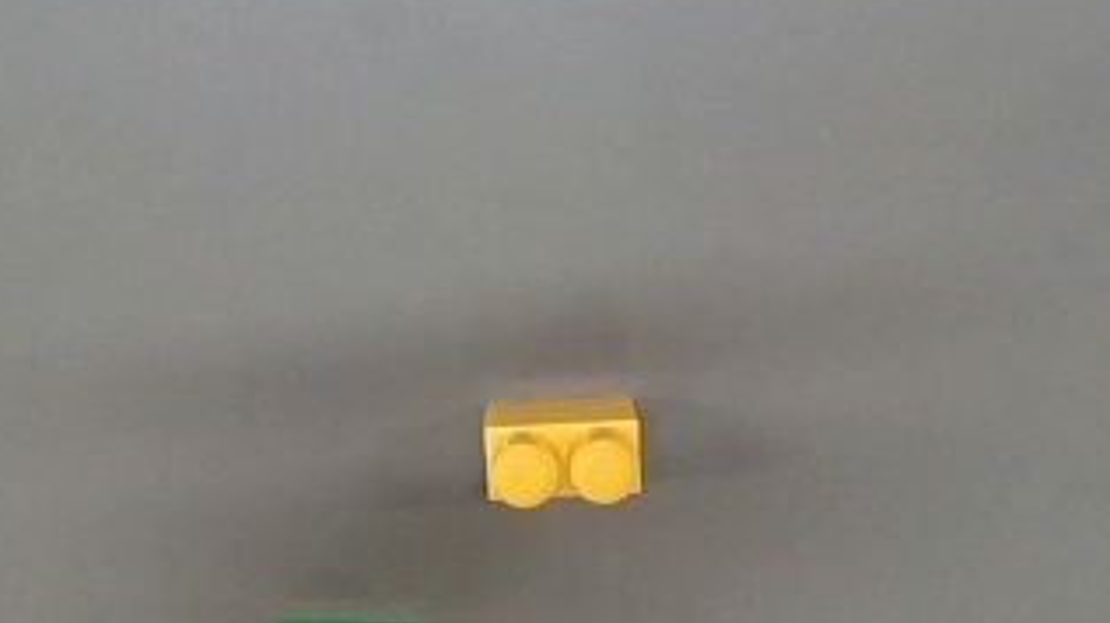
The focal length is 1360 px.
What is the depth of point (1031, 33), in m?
0.558
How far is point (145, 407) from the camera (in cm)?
58.5
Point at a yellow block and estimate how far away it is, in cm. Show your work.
Location: (562, 446)
Endpoints: (488, 455), (638, 448)
Size in the image = √((638 - 488)² + (455 - 448)²) = 150 px
Real size ≈ 6.1 cm
Distance = focal length × real size / size in the image = 1360 × 6.1 / 150 = 55.3 cm
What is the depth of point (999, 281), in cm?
57.4
